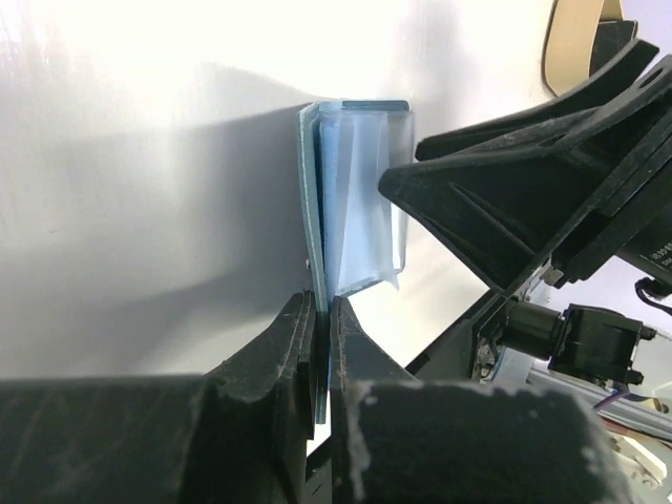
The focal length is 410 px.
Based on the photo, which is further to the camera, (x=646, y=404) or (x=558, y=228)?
(x=646, y=404)

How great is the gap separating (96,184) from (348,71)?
0.122 m

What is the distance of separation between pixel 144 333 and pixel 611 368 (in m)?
0.446

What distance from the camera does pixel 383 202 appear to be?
0.721 feet

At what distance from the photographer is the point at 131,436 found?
3.1cm

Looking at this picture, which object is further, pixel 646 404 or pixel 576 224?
pixel 646 404

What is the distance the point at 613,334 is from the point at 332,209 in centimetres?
41.2

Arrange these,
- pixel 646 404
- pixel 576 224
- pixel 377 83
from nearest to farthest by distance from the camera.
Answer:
pixel 576 224 < pixel 377 83 < pixel 646 404

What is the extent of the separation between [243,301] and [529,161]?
0.428ft

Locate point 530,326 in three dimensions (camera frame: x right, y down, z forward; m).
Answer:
(0.225, 0.083, 0.483)

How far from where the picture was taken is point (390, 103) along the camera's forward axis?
216 mm

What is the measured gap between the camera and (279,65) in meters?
0.160

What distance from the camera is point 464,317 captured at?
16.42 inches

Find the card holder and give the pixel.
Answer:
(352, 194)

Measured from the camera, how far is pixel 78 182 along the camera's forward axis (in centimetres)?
11.5

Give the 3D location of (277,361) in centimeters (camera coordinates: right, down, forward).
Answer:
(-1.3, 2.2, 8.4)

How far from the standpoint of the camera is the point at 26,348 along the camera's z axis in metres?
0.115

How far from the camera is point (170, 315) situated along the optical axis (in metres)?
0.149
